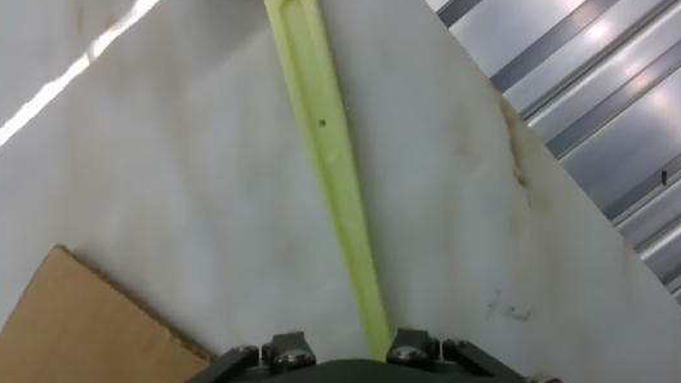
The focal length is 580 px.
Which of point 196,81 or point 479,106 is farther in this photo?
point 196,81

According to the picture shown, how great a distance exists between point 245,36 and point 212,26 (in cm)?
1.8

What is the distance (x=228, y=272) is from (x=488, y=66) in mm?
161

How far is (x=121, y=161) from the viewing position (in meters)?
0.30

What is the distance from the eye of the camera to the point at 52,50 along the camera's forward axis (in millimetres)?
303

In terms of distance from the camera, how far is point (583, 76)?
26.2 centimetres

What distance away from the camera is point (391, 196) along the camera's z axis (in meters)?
0.28

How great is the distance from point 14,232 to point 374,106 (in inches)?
7.90

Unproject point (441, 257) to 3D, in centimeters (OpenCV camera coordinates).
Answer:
(4.8, 3.1, 27.7)

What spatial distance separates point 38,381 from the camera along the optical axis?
1.014ft

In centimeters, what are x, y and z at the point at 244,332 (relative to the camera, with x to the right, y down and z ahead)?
(-4.8, 7.0, 29.6)

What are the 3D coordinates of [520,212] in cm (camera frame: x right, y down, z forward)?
(8.4, 1.0, 27.0)

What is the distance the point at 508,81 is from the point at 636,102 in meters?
0.06

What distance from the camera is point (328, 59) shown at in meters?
0.27

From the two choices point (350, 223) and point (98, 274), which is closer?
point (350, 223)

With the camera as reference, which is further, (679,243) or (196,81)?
(196,81)

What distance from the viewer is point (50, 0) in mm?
301

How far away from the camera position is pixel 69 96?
30.3 centimetres

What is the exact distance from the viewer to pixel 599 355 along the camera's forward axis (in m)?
0.27

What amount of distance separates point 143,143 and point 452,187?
0.510ft
